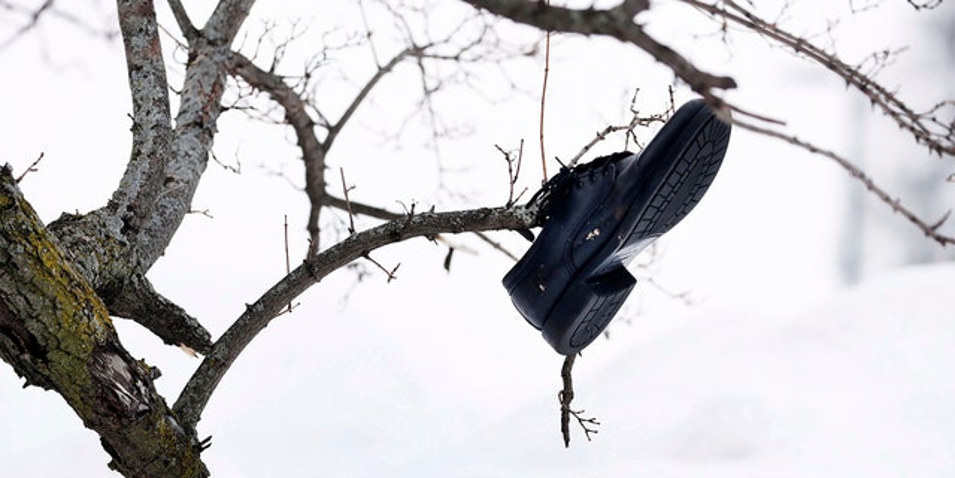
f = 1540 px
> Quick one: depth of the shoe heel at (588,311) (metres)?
1.465 metres.
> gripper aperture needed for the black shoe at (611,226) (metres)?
0.104 metres.
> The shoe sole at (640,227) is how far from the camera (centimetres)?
141.4 centimetres.
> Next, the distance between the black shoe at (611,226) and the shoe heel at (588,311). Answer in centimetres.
10.3 centimetres.
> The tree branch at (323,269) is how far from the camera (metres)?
1.508 metres.
